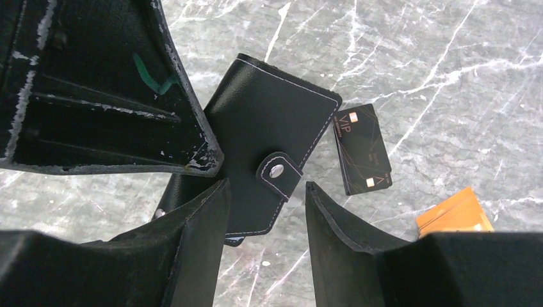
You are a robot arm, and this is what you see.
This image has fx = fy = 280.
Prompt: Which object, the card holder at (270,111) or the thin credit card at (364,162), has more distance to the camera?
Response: My answer is the thin credit card.

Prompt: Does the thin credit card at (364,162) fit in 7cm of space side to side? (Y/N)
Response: Y.

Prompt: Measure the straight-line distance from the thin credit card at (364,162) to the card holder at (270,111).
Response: They're about 21.7cm apart.

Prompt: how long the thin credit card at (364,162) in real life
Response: It comes to about 9.9cm.

